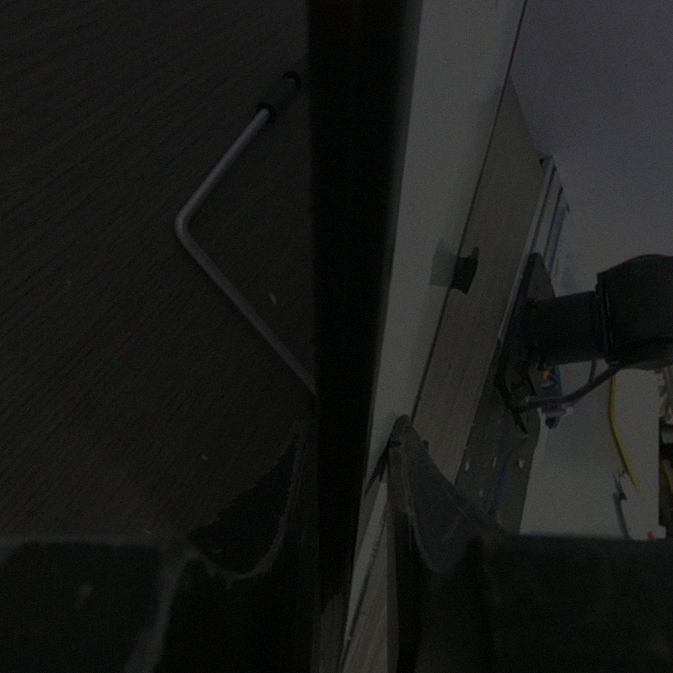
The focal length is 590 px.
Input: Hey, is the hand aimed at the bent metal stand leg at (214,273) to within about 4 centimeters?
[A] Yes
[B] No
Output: B
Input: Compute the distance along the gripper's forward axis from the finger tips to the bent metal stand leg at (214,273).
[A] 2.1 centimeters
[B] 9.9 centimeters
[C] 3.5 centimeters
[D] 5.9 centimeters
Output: B
